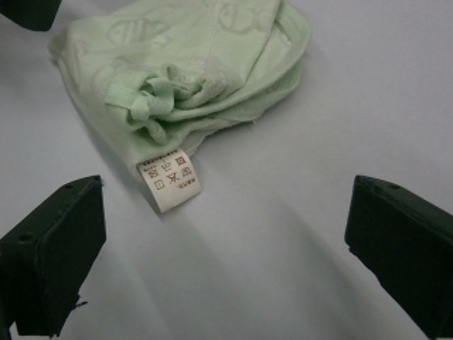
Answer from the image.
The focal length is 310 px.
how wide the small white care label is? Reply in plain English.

2.0 cm

